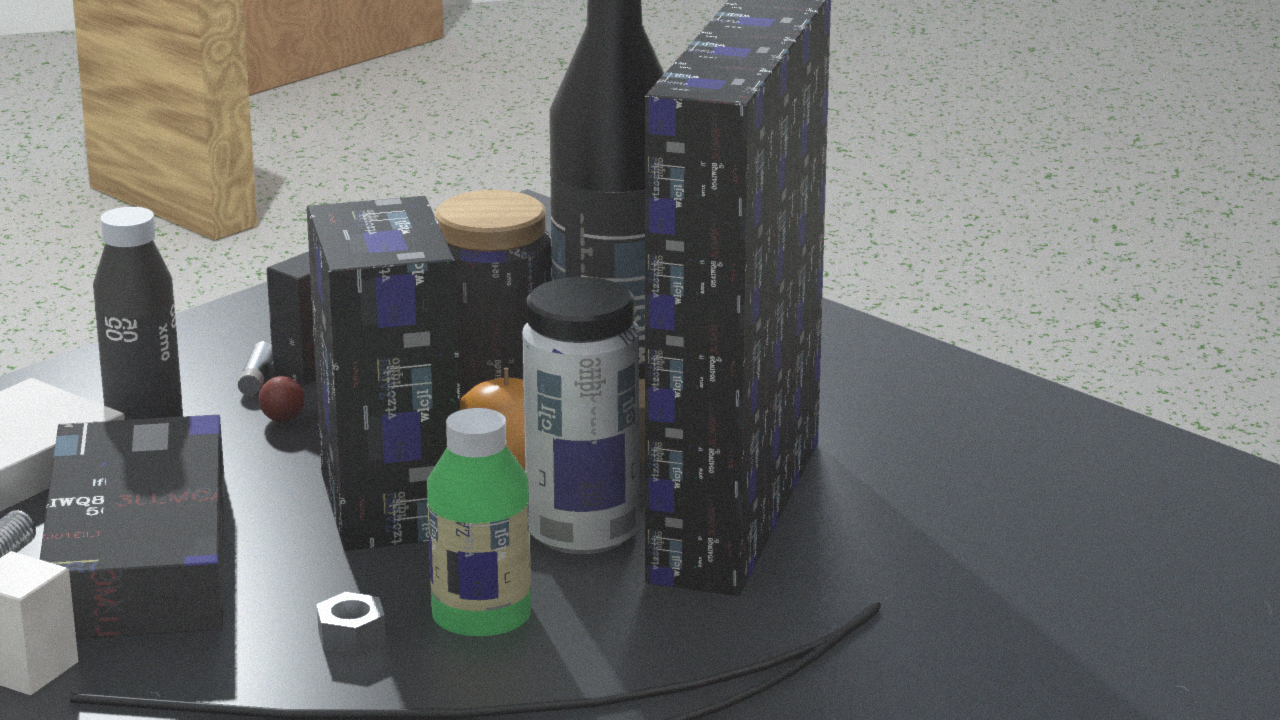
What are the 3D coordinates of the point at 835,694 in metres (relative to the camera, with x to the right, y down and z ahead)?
(0.097, 0.165, 1.343)

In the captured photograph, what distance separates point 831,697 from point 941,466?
0.864 ft

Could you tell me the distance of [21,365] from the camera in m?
3.572

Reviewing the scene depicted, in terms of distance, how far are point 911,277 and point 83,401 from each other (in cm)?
236.0

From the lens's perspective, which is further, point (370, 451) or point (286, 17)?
point (286, 17)

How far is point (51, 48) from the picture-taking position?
478.1 centimetres

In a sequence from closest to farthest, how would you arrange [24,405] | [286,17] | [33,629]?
1. [33,629]
2. [24,405]
3. [286,17]

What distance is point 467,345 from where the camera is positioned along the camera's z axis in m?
1.607

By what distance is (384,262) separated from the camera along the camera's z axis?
1418 millimetres

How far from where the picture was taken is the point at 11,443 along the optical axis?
1.540 meters

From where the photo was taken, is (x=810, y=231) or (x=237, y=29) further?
(x=237, y=29)

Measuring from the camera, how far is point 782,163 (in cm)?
140.9

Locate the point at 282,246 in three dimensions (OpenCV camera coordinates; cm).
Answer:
(-51.9, -16.5, 394.5)

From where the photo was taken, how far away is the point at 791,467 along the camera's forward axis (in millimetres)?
1525

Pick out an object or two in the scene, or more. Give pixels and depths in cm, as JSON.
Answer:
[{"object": "box", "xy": [382, 362], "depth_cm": 143.6}, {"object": "jar", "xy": [582, 414], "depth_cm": 143.2}]

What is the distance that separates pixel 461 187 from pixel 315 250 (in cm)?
270.4

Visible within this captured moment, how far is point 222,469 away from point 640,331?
0.838ft

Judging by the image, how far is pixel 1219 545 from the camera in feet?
4.862
